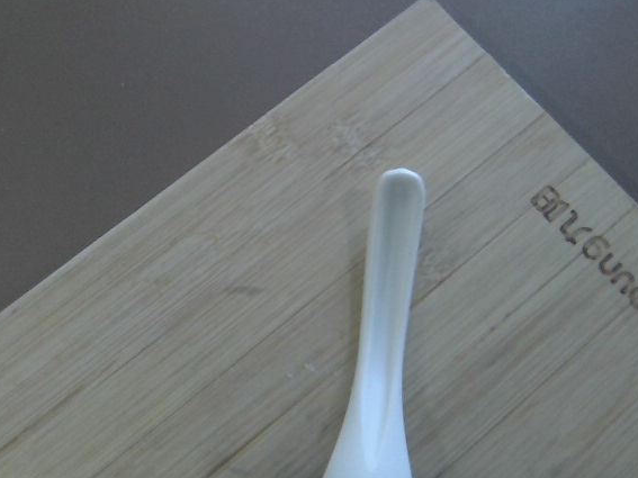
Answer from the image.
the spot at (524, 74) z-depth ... 20.6cm
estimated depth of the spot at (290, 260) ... 18.2cm
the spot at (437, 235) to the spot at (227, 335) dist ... 8.0cm
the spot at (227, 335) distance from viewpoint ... 17.6cm
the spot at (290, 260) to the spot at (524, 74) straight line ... 11.8cm
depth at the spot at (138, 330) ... 17.6cm
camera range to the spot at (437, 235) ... 18.4cm
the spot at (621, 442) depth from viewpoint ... 17.2cm
